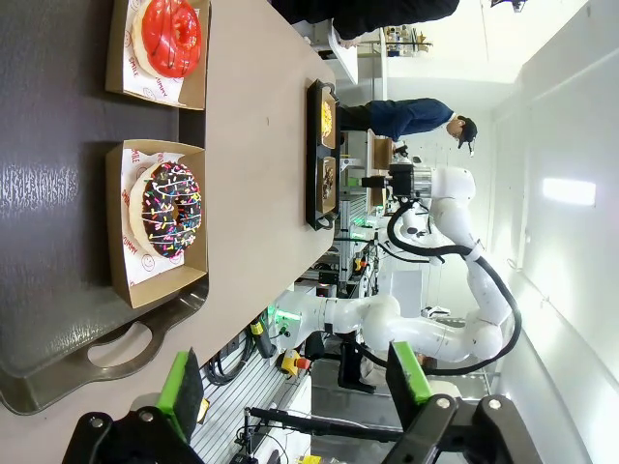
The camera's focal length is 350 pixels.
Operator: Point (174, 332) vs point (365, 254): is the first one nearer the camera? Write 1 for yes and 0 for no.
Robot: 1
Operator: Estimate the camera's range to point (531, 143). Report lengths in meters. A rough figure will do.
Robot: 3.34 m.
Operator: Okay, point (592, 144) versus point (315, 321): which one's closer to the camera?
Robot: Point (315, 321).
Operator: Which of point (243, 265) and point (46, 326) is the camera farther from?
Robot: Point (243, 265).
